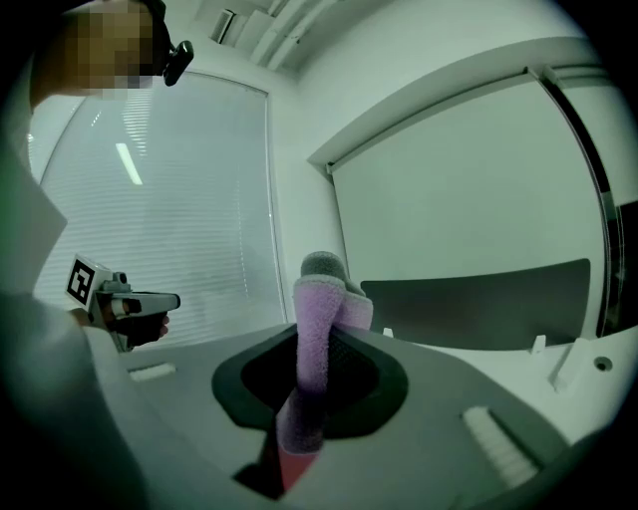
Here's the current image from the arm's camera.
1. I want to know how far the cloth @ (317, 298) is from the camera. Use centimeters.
8.9
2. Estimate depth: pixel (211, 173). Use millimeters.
526
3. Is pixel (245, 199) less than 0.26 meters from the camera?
no
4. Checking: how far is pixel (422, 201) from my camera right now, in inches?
21.9
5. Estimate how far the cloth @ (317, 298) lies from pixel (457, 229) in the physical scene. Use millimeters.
667
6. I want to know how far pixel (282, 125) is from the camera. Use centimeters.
77.1
